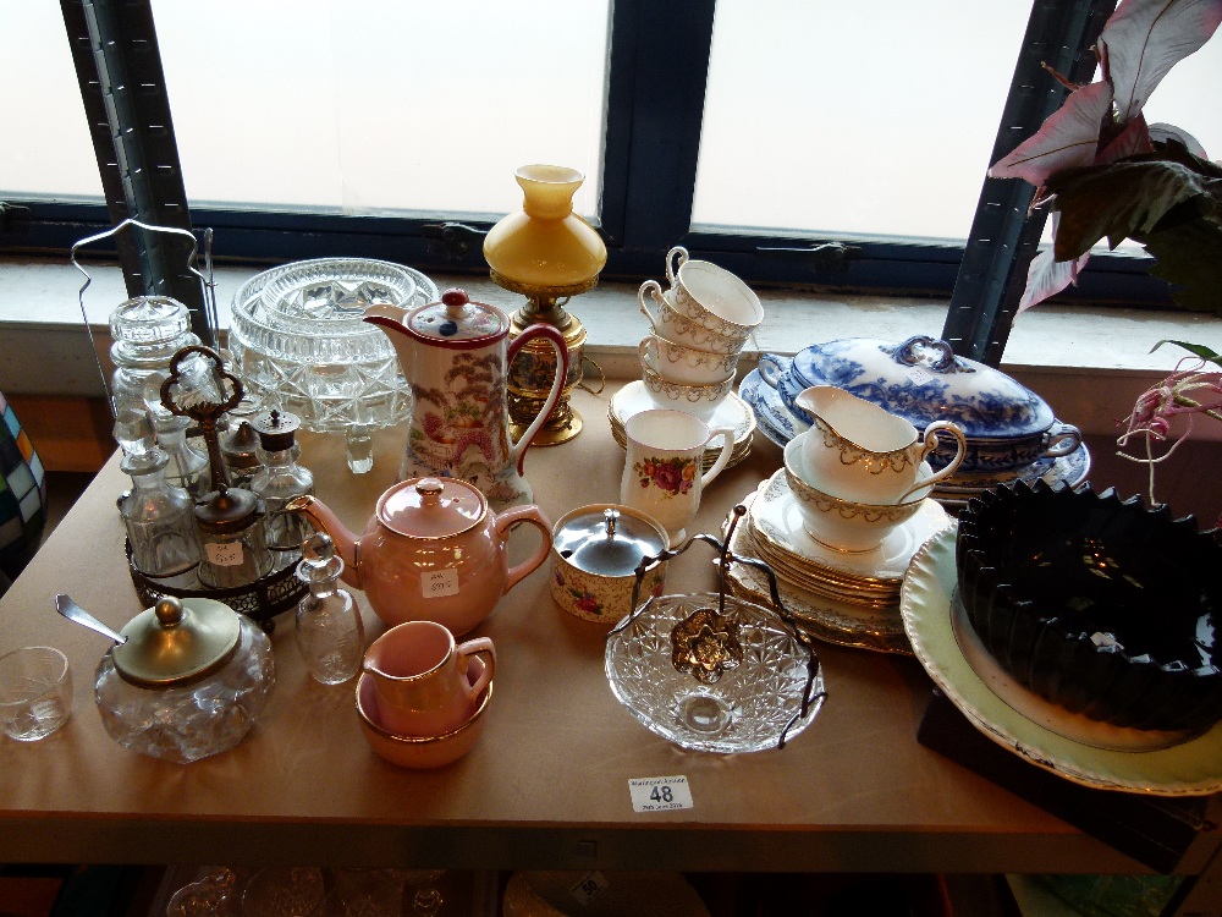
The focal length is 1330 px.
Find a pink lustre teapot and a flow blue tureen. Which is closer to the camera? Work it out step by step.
Pink lustre teapot: pixel (433, 550), depth ≈ 97.1 cm
Flow blue tureen: pixel (930, 396), depth ≈ 120.9 cm
Depths: 97.1 < 120.9
Closer: pink lustre teapot
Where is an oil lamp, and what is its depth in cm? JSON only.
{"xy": [548, 287], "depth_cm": 121.0}
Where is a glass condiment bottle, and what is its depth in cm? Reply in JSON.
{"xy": [328, 616], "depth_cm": 99.3}
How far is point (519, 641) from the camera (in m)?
1.040
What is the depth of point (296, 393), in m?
1.218
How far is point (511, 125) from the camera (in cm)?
154.8
